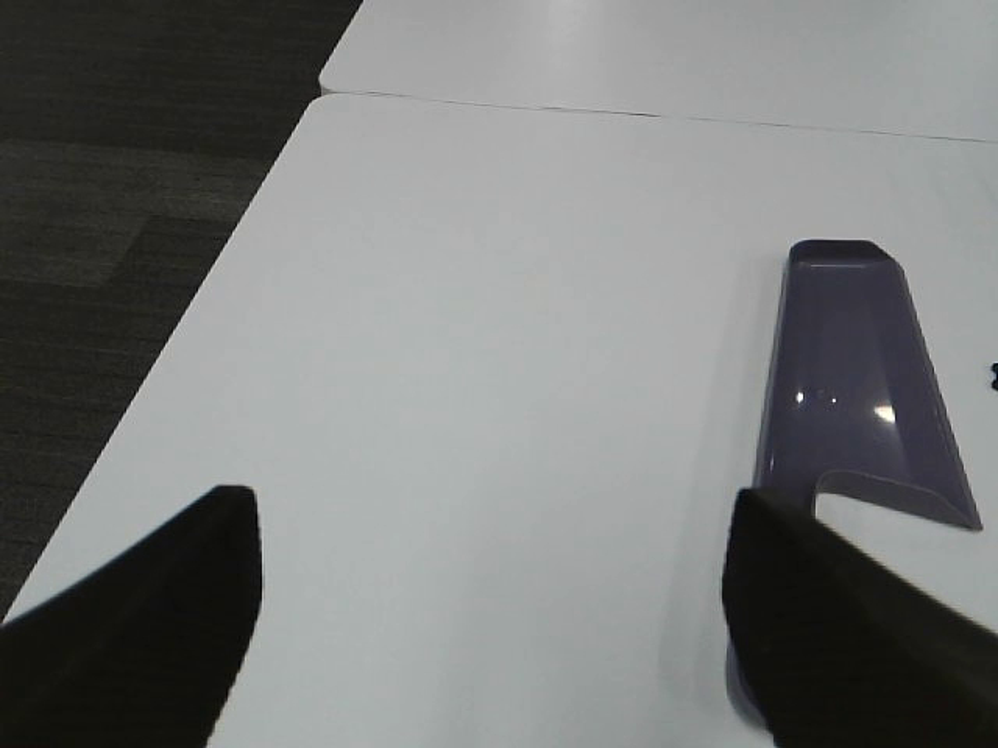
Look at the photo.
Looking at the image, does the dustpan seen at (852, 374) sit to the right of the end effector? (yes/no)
Yes.

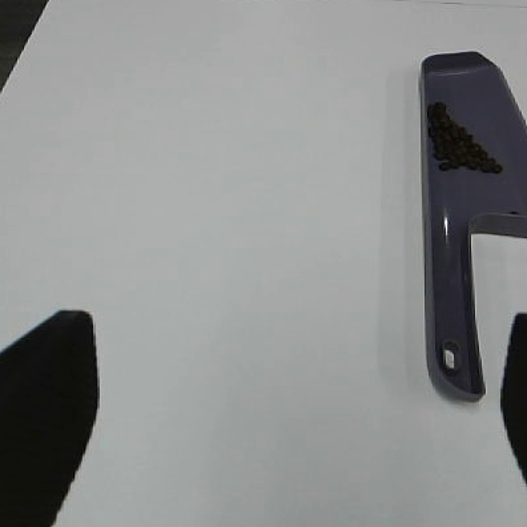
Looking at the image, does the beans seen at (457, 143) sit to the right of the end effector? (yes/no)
Yes.

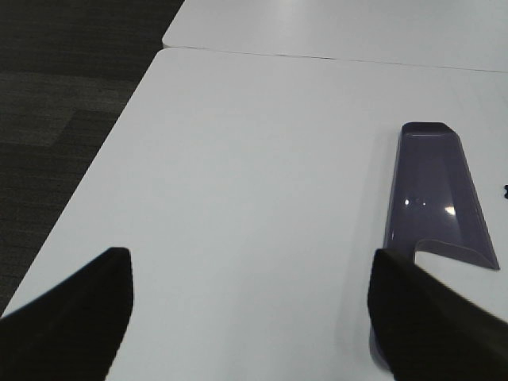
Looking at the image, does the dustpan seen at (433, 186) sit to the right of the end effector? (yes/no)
Yes.

